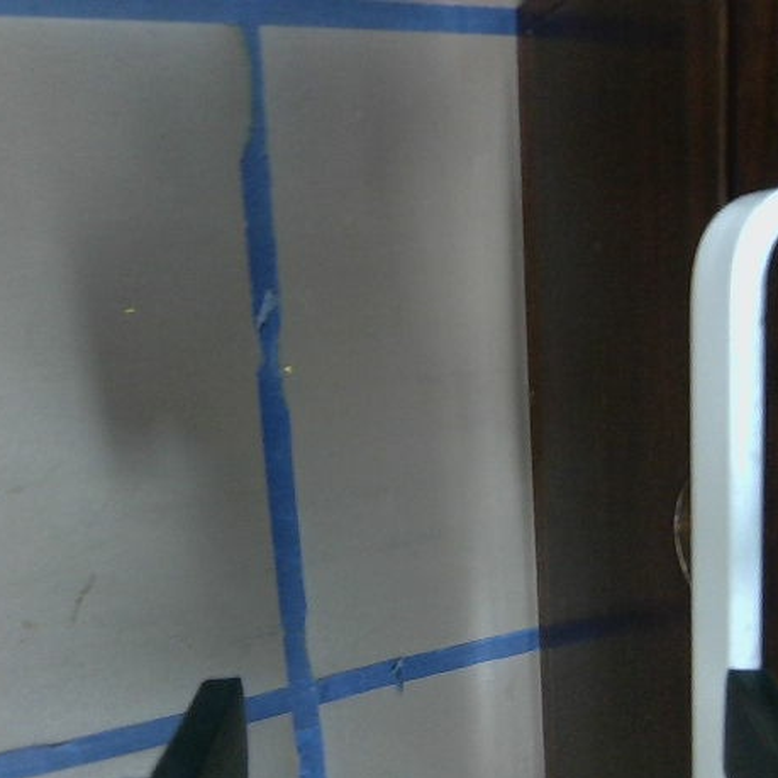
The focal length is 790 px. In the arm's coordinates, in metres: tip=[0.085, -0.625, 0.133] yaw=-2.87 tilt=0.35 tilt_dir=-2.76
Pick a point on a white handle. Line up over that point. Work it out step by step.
White handle: pixel (743, 233)
Spot straight below the gripper: (327, 540)
Offset right in the image: about 0.057 m
Offset up in the image: about 0.092 m
Image right, in the arm's axes = (cos(yaw), sin(yaw)) = (cos(-2.87), sin(-2.87)) = (-0.963, -0.268)
Image up, in the arm's axes = (-sin(yaw), cos(yaw)) = (0.268, -0.963)
Move = offset right * image right + offset up * image up = 0.057 * (-0.963, -0.268) + 0.092 * (0.268, -0.963) = (-0.030, -0.104) m
New position = tip + move = (0.085, -0.625) + (-0.030, -0.104) = (0.055, -0.729) m
Distance to move = sqrt((-0.030)^2 + (-0.104)^2) = 0.108 m
Lined up to begin with (within 0.02 m)? 0.108 >= 0.02, so no
